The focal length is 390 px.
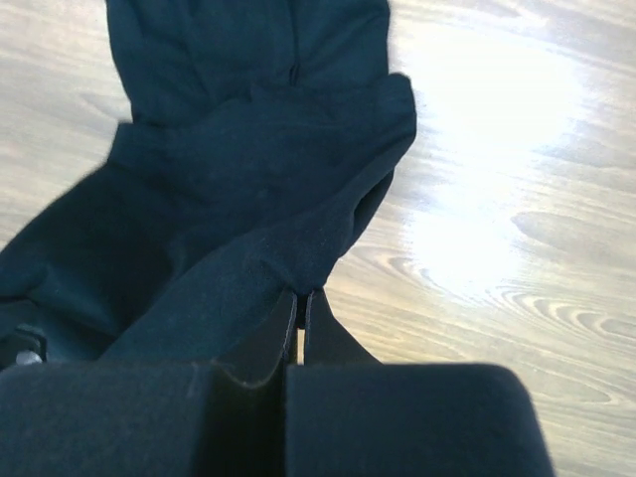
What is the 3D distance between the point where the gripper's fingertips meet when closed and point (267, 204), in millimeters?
178

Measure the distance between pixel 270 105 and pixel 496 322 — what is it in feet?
0.92

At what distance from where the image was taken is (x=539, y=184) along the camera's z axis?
1.035 feet

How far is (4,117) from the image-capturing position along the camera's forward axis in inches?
13.30

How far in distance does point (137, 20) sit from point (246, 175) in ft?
0.47

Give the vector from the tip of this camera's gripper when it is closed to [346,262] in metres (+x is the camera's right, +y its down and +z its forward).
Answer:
(0.029, 0.001, 0.207)

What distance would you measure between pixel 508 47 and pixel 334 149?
147 millimetres

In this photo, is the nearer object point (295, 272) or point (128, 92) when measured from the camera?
point (295, 272)

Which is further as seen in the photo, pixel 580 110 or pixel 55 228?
pixel 580 110

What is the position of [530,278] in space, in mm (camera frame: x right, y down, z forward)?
(186, 34, 345)

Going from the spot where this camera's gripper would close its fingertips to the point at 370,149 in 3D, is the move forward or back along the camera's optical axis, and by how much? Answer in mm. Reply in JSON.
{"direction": "forward", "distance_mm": 142}

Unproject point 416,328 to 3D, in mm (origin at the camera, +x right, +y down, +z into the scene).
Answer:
(92, 84, 373)

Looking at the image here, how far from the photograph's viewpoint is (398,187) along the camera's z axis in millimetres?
327

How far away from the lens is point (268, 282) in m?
0.14

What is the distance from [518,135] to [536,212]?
67mm

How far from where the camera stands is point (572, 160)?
1.005 feet

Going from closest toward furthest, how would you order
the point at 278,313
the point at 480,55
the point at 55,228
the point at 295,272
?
the point at 278,313, the point at 295,272, the point at 55,228, the point at 480,55

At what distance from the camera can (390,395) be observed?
33 millimetres

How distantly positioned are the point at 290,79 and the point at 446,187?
15.3cm

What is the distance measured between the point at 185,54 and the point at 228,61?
1.33 inches

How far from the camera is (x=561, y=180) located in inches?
12.30

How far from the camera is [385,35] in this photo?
0.932ft

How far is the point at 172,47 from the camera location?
0.977 feet

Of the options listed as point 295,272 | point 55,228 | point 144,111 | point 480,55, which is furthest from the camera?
point 144,111

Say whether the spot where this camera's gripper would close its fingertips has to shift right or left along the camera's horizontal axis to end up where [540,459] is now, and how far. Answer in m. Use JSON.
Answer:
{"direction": "right", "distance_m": 0.023}

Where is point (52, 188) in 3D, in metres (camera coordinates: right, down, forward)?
(-0.249, -0.049, 0.358)
